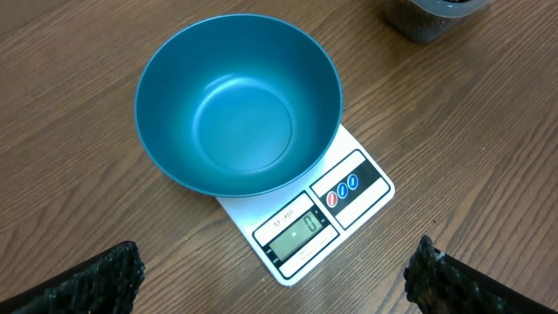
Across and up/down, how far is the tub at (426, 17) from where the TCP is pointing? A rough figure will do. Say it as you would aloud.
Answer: right seven inches and up three inches
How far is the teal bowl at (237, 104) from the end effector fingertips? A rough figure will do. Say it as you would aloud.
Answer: nine inches
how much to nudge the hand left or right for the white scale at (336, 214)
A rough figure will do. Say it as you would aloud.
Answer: right two inches
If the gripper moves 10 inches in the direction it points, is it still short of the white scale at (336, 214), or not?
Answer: no
